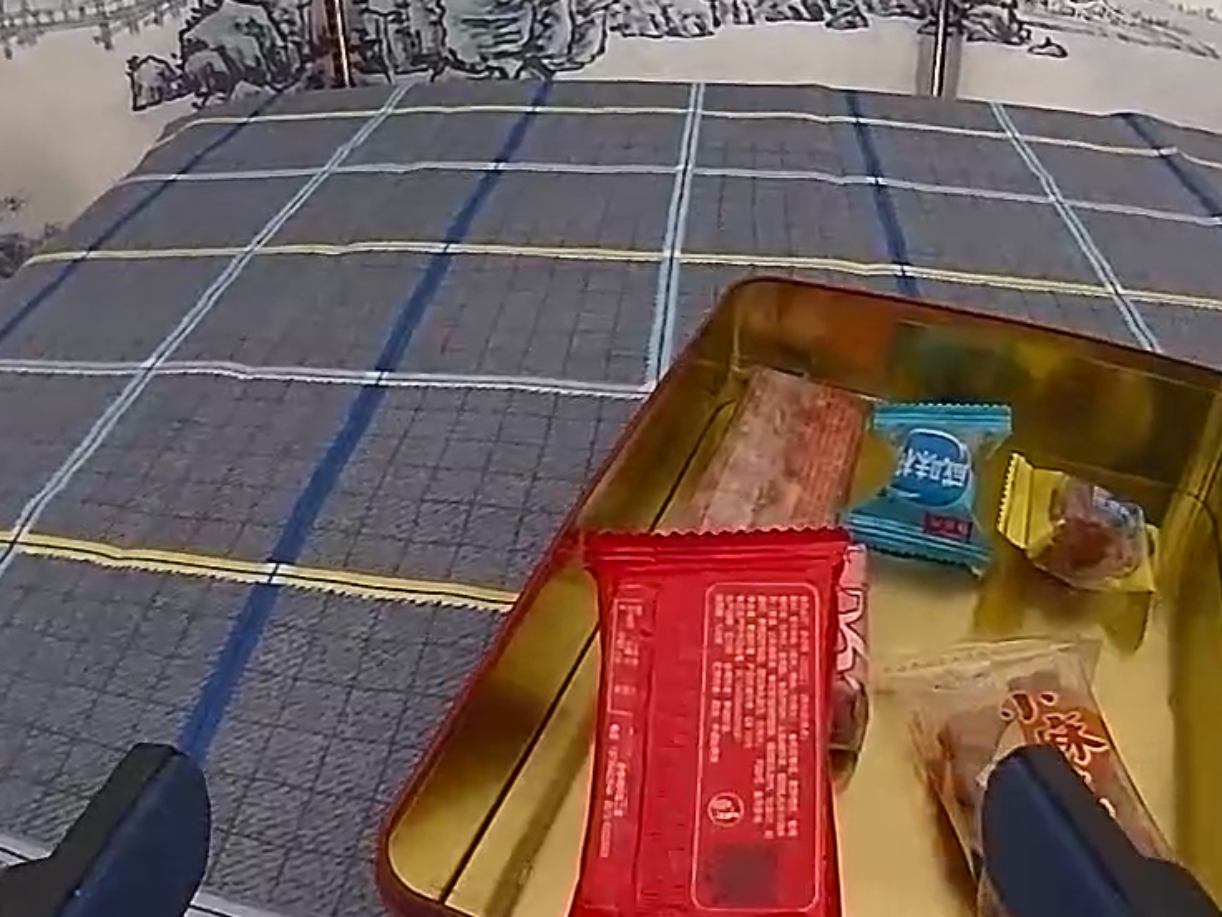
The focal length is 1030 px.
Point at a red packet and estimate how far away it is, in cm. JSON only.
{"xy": [714, 756], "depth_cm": 20.8}
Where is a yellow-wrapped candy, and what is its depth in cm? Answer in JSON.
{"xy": [1080, 522], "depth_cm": 26.8}
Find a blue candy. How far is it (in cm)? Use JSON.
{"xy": [930, 472], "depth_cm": 28.7}
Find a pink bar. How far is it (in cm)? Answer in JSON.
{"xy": [789, 456], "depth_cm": 30.1}
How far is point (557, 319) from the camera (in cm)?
41.3
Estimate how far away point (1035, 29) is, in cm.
73.3
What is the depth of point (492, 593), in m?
0.289
